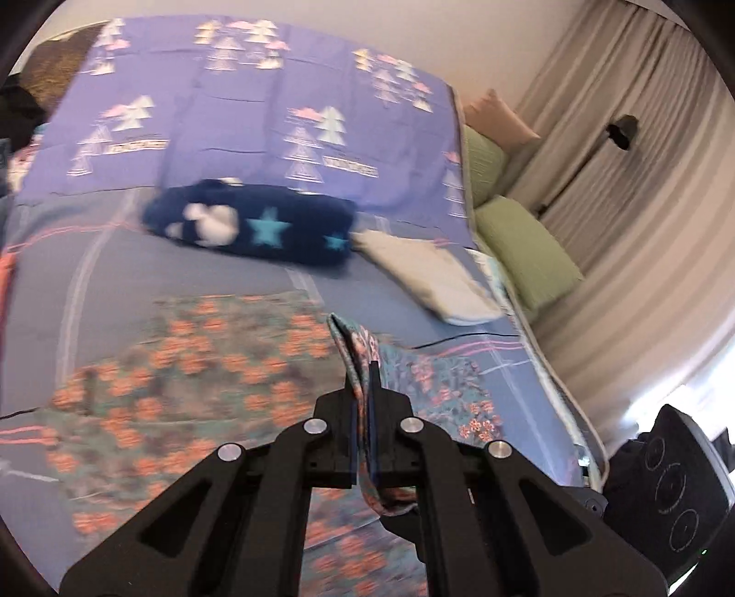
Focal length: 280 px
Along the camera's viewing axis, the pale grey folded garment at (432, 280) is 0.47 m out.
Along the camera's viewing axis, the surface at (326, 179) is 0.67 m out.
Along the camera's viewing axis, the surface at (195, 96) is 0.52 m out.
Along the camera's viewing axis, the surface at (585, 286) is 1.01 m out.
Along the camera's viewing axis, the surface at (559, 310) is 1.13 m out.
